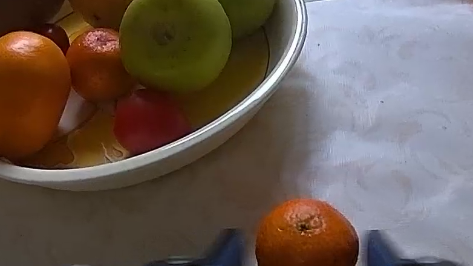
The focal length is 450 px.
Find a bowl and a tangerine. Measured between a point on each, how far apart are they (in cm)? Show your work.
Bowl: pixel (285, 29), depth ≈ 21.9 cm
Tangerine: pixel (305, 248), depth ≈ 12.6 cm
Difference in the image plane ≈ 8.5 cm
Depth difference = 21.9 − 12.6 = 9.3 cm
Total distance = √(difference in the image plane² + depth difference²) = √(8.5² + 9.3²) = 12.6 cm
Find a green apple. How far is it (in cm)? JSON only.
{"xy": [174, 29], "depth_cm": 17.8}
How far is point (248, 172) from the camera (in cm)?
19.5
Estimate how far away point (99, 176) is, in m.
0.151
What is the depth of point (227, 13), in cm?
21.2
